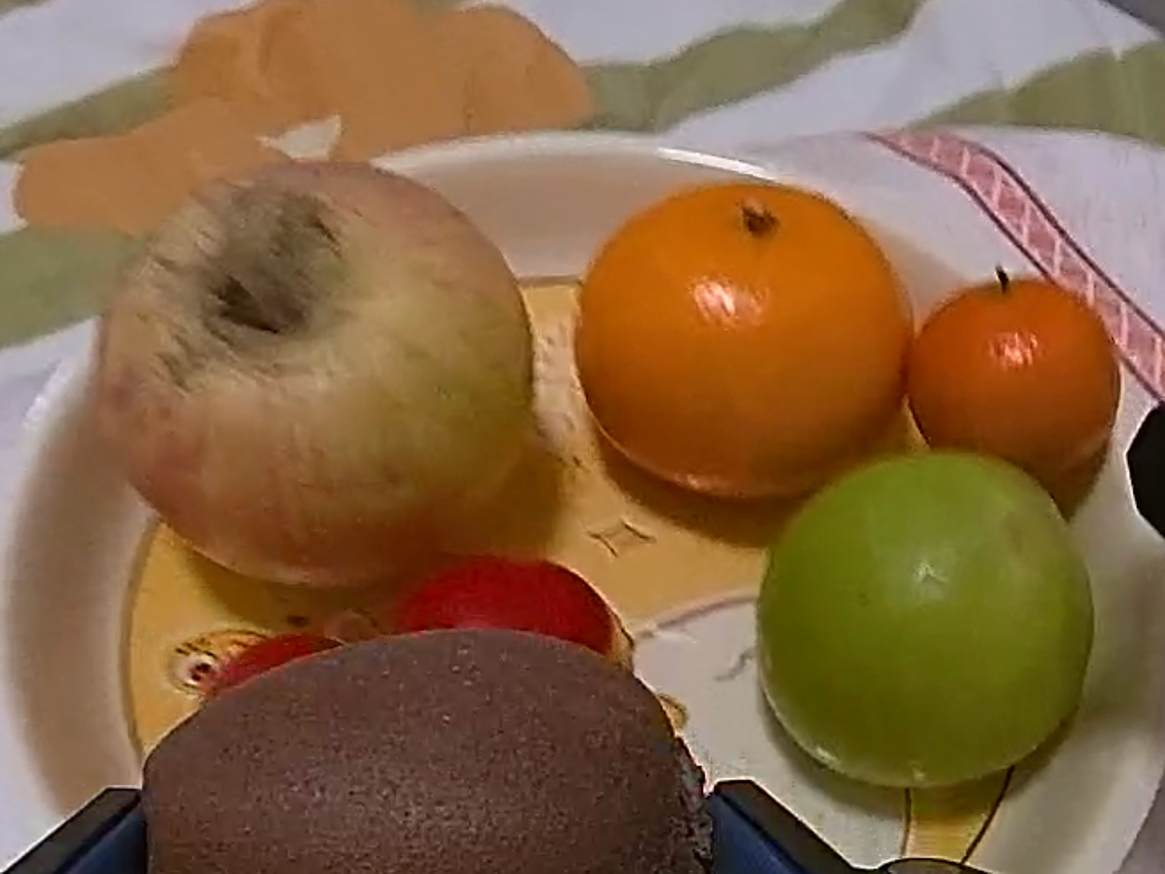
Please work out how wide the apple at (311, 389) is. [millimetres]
70 millimeters.
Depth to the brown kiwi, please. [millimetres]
131 millimeters.
